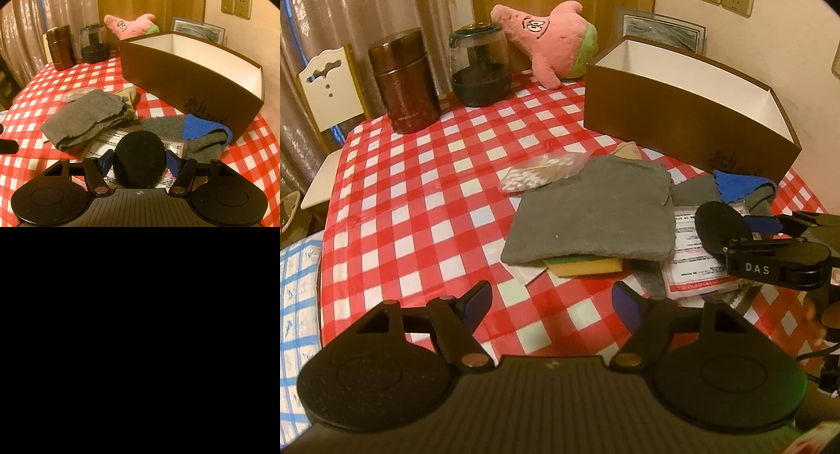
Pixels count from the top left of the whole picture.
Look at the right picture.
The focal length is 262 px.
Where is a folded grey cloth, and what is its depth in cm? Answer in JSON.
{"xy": [595, 217], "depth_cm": 22.2}
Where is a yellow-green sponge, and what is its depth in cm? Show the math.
Location: (584, 267)
Opposite edges: (547, 267), (622, 265)
Size in pixels = sqrt((622 - 547)^2 + (267 - 265)^2) = 75 px
Actual size: about 6.6 cm
Depth = focal length * actual size / size in pixels = 262 * 6.6 / 75 = 23.1 cm
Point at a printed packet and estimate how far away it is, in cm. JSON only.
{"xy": [692, 269], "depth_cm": 21.8}
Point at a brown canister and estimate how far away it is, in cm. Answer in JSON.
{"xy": [402, 80], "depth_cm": 34.5}
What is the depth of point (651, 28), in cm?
42.7
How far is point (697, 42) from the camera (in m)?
0.414
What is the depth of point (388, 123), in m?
0.432
